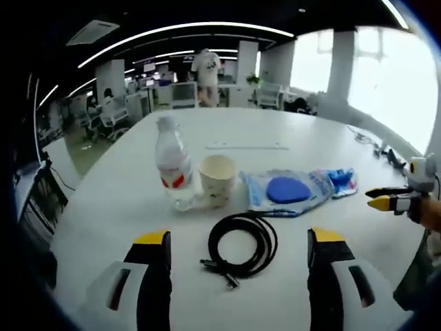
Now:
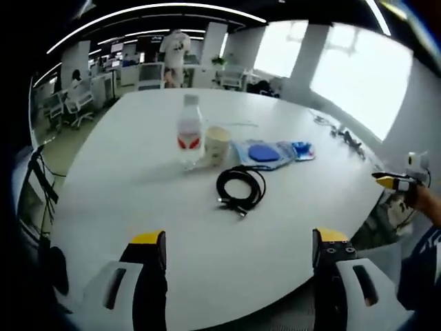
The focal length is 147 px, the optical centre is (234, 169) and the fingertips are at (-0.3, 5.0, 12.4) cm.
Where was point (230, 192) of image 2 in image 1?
[222, 252]
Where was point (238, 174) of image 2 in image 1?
[243, 222]
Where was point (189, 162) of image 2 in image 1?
[180, 202]
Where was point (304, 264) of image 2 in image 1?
out of view
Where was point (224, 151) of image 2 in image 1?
[225, 190]
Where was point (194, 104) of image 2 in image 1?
[171, 130]
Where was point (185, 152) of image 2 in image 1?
[169, 191]
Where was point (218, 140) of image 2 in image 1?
[211, 177]
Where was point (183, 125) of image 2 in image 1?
[162, 157]
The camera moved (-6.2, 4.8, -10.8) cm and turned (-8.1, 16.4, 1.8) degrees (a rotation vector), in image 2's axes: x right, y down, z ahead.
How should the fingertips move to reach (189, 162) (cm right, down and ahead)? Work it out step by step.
Same point in image 1: (180, 202)
Lens distortion: small
Corrected for the turn = (180, 202) rotated by (8.1, -16.4, -1.8) degrees = (128, 187)
Parallax in x = 128 - 189 = -61 px
Pixels from centre = 128 - 234 = -106 px
Depth = (focal length * move right - pixels from centre * move ahead) / parallax = (147 * (-6.2) - (-106) * (-10.8)) / (-61) = (-911.4 - 1144.8) / (-61) = -2056.2 / (-61) = 33.7 cm
Right of the camera: about -10.8 cm
Down from the camera: about -1.8 cm
From the fingertips = (right, down, depth) - fingertips = (-10.8, -1.8, 33.7) - (-0.3, 5.0, 12.4) = (-10.5, -6.8, 21.3) cm
Between the fingers? no
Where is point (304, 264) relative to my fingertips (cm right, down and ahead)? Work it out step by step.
Same point in image 1: out of view, so can't triangulate
Depth: about 22.2 cm
Right of the camera: about 13.8 cm
Down from the camera: about 18.7 cm
From the fingertips = (right, down, depth) - fingertips = (13.8, 18.7, 22.2) - (-0.3, 5.0, 12.4) = (14.1, 13.7, 9.8) cm
Between the fingers? no
